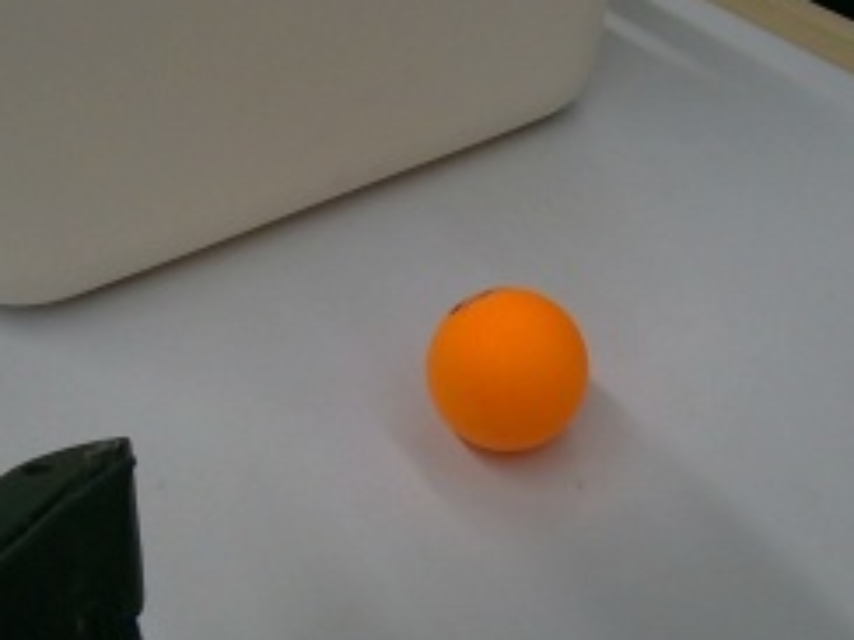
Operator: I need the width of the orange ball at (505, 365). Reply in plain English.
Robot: From the image, the width of the orange ball at (505, 365) is estimated at 3.8 cm.
